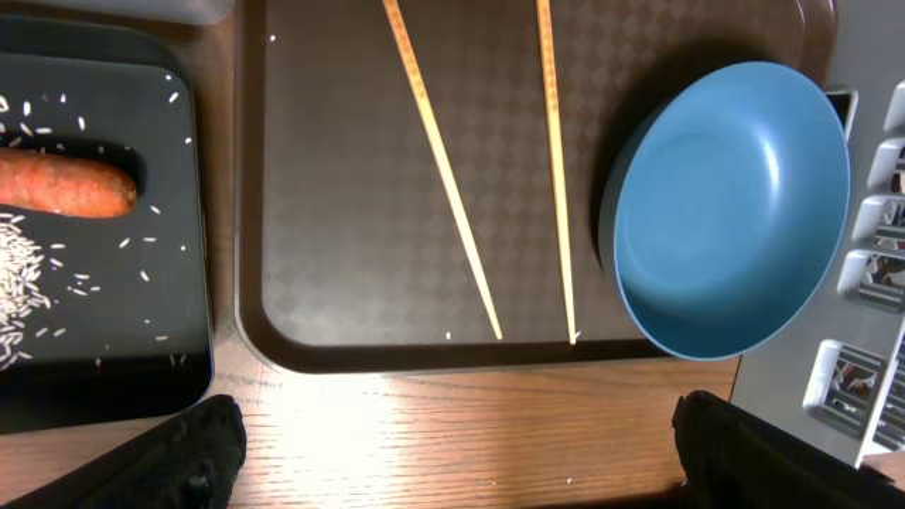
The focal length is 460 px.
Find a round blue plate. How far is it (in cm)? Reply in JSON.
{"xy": [733, 205], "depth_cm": 35.9}
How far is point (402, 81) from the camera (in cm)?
26.8
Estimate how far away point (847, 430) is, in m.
0.332
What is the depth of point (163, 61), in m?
0.231
